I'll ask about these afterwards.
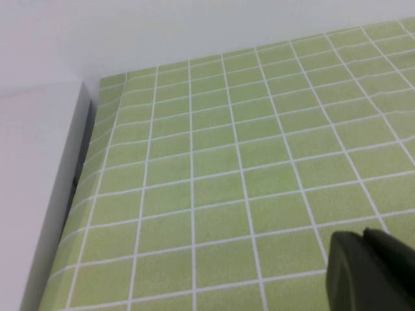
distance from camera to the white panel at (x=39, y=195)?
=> 43.4 centimeters or so.
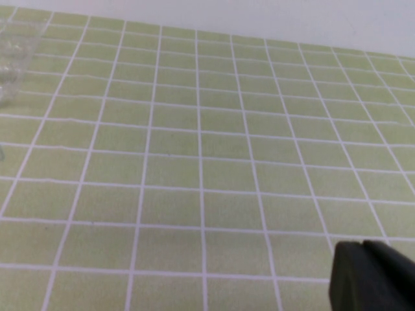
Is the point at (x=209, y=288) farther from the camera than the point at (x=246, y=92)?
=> No
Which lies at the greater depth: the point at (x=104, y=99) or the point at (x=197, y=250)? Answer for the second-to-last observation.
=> My answer is the point at (x=104, y=99).
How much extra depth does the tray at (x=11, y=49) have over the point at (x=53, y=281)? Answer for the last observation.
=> Around 20.4 centimeters, I think.
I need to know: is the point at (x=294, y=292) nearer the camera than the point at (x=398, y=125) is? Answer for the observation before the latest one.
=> Yes
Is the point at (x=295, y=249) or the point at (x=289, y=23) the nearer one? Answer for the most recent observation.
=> That would be the point at (x=295, y=249).
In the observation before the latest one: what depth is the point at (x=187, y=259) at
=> Depth: 33.5 centimeters.
